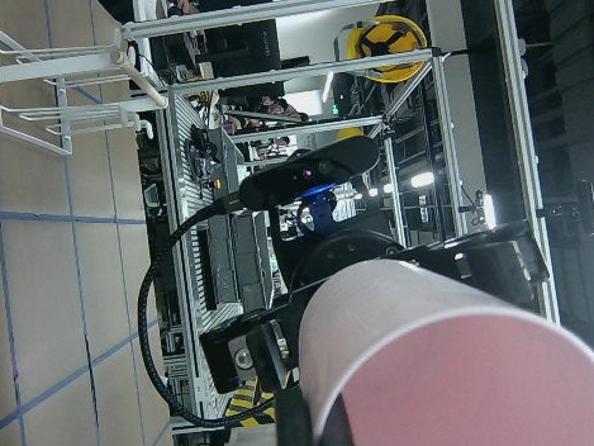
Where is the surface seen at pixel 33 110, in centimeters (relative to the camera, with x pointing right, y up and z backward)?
(-35.0, 14.9, -75.9)

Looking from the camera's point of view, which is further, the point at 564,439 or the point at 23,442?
the point at 23,442

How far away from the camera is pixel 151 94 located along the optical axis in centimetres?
86.2

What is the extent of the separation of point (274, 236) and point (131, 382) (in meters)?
0.914

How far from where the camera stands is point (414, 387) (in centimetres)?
21.1

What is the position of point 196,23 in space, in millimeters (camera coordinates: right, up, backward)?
(-238, 475, -1380)

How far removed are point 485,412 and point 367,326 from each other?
0.063 metres

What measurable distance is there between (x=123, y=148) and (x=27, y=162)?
0.511m

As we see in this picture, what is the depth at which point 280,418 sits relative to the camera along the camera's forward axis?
141mm

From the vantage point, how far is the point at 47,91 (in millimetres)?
897

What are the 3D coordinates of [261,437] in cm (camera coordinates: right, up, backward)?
(-1.0, -6.1, -16.7)

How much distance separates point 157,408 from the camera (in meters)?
1.314

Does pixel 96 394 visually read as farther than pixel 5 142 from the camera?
Yes

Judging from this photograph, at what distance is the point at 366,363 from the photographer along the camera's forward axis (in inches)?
8.38

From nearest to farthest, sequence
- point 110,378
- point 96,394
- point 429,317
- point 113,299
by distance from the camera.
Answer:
point 429,317
point 96,394
point 110,378
point 113,299

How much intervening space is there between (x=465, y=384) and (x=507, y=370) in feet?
0.073

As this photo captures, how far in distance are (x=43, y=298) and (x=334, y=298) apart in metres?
0.706

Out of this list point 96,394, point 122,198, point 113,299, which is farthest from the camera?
point 122,198

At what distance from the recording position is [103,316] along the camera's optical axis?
3.384 feet

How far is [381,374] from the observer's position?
0.214m

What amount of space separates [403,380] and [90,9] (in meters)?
1.169

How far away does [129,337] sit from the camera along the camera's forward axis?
1170 mm

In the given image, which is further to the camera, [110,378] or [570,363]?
[110,378]
